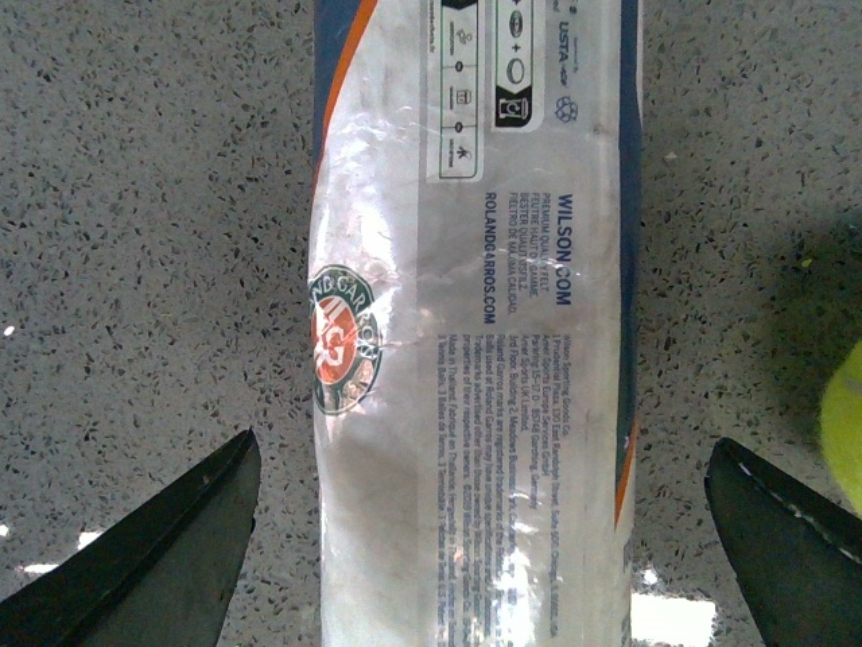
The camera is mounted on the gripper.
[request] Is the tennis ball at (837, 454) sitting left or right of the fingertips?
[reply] right
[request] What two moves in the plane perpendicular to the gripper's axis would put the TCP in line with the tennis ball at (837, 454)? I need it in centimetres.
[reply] 9.9 right; 2.9 down
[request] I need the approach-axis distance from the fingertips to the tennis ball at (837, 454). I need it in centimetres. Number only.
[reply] 3.0
